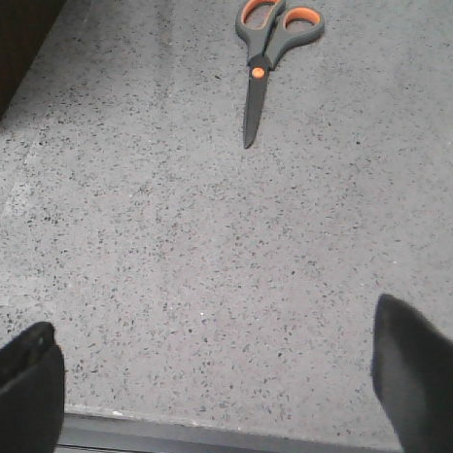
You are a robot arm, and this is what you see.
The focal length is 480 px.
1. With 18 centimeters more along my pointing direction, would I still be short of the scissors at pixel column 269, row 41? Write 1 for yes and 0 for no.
1
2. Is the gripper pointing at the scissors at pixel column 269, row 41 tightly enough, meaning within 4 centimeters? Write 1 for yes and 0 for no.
0
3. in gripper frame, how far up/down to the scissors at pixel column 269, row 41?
up 7.1 centimeters
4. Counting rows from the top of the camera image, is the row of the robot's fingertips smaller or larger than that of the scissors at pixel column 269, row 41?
larger
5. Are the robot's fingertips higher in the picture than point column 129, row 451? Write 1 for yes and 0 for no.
1
